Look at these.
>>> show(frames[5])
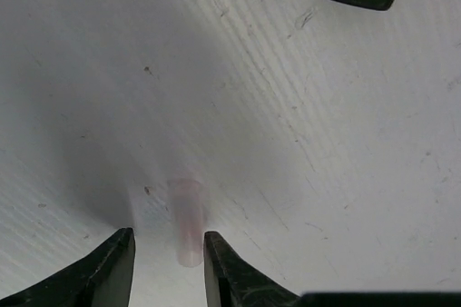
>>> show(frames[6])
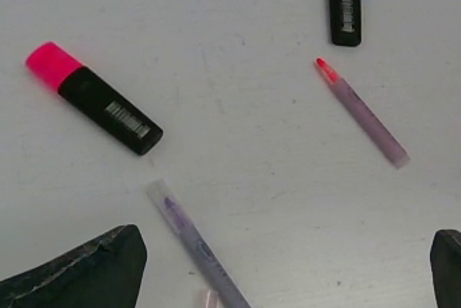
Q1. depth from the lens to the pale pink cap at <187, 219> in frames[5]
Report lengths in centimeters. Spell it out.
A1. Fifteen centimetres.

